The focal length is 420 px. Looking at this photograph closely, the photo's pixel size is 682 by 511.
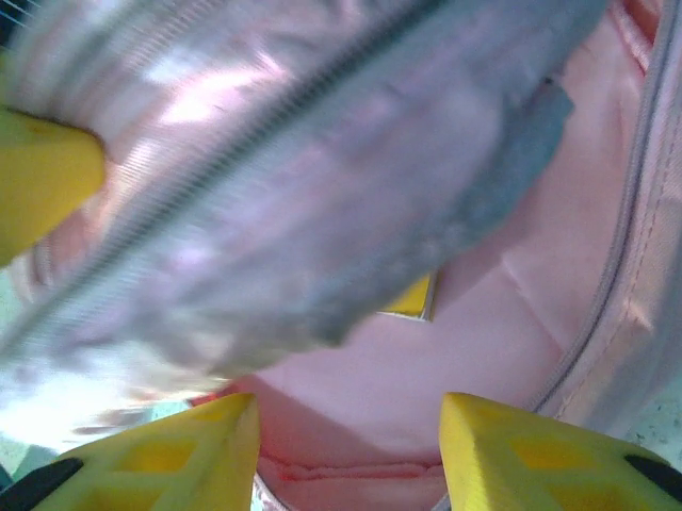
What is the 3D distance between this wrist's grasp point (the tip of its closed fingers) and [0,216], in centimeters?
9.4

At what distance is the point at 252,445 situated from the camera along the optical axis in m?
0.091

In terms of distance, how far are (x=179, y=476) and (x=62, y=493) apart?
15mm

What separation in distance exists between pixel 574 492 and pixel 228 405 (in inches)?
2.40

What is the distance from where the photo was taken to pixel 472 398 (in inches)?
3.30

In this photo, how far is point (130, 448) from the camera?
0.069 metres

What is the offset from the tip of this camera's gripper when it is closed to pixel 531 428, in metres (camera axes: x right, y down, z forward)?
(0.031, -0.005, -0.021)

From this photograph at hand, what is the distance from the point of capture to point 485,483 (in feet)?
0.214

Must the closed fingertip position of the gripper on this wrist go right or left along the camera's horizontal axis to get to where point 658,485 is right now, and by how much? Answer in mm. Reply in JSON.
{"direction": "right", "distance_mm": 41}

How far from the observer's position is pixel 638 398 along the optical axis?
6.78 inches

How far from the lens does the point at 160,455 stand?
7.2 cm

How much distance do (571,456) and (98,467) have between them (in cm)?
7.4

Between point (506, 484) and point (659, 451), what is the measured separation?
0.163 m

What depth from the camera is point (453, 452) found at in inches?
3.29

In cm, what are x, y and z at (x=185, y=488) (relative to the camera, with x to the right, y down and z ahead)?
(-2.2, 3.2, 5.7)

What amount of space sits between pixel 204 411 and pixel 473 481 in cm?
5.2

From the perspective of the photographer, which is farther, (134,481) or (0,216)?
(0,216)

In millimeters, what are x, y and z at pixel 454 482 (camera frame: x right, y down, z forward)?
(23, 45, 84)

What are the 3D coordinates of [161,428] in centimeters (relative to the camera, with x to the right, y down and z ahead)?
(-3.2, 3.0, 7.4)

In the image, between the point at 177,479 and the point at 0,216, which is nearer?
the point at 177,479

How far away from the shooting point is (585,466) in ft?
0.202

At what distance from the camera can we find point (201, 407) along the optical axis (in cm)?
8.4
